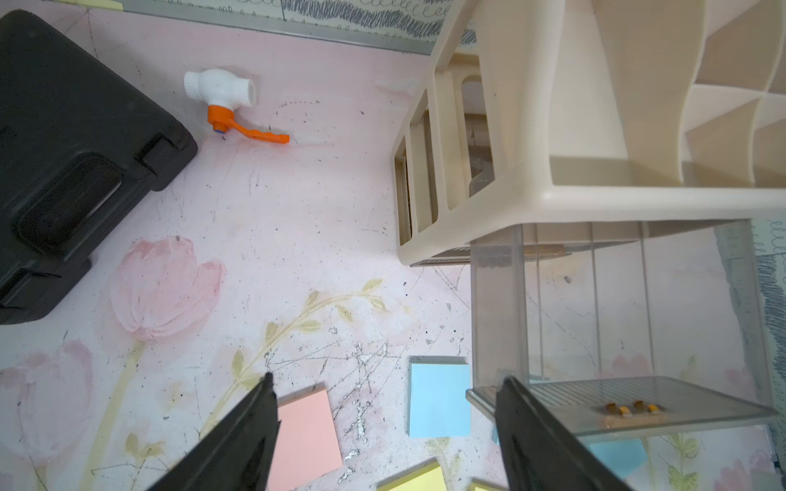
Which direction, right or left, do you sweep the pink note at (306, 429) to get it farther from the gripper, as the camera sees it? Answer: Left.
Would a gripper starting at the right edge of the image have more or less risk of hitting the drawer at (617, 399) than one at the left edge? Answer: More.
